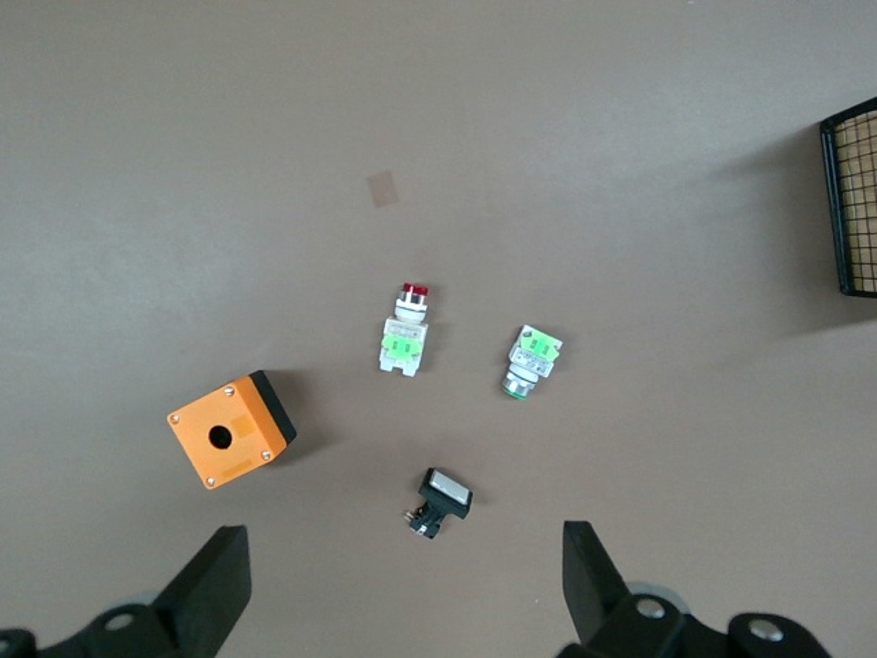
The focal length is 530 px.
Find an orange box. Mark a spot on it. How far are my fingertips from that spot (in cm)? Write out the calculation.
Where the fingertips would meet: at (409, 535), depth ≈ 16.4 cm
Orange box: at (233, 431), depth ≈ 46.2 cm
Forward = object depth − fingertip depth = 46.2 − 16.4 = 29.8 cm
Right of the fingertips ≈ -17.2 cm
Down from the fingertips ≈ 2.2 cm
Distance = √(forward² + right² + down²) = √(29.8² + (-17.2)² + 2.2²) = 34.5 cm
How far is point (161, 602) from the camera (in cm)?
11.5
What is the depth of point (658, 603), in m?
0.104
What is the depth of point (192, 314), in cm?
51.4
